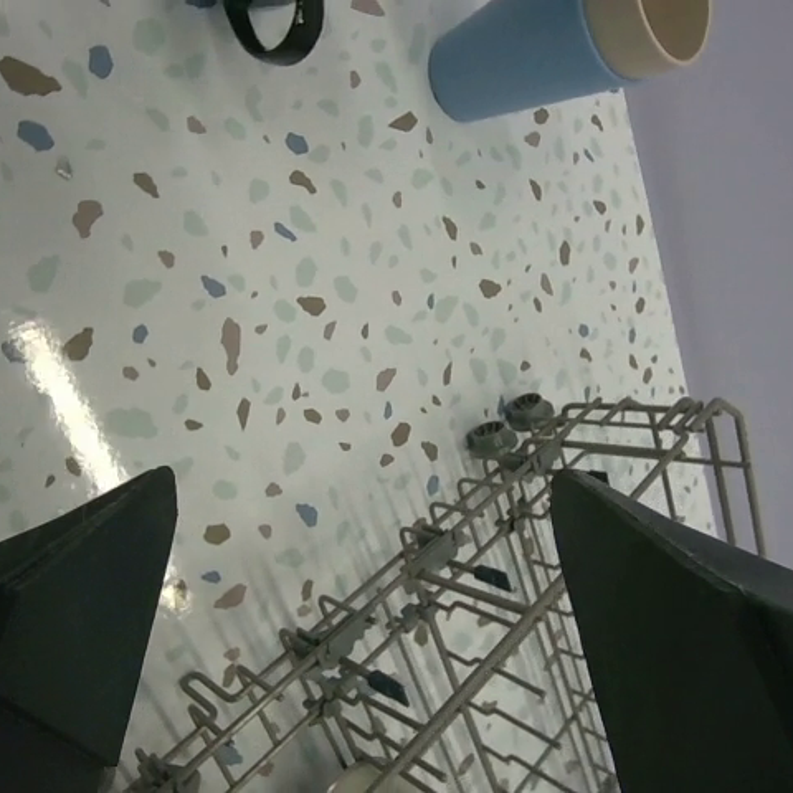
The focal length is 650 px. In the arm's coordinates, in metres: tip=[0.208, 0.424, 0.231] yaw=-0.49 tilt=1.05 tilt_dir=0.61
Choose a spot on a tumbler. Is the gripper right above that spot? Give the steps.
Tumbler: pixel (554, 58)
Where the gripper would land: (88, 444)
Gap right in the image ≈ 0.221 m
Gap up in the image ≈ 0.220 m
Image right, in the arm's axes = (cos(yaw), sin(yaw)) = (cos(-0.49), sin(-0.49)) = (0.882, -0.471)
Image up, in the arm's axes = (-sin(yaw), cos(yaw)) = (0.471, 0.882)
Move = gap right × image right + gap up × image up = 0.221 × (0.882, -0.471) + 0.220 × (0.471, 0.882) = (0.299, 0.090) m
New position = tip + move = (0.208, 0.424) + (0.299, 0.090) = (0.507, 0.514) m
Distance to move = √(0.299² + 0.090²) = 0.312 m
Lined up (within 0.02 m)? 0.312 ≥ 0.02, so no
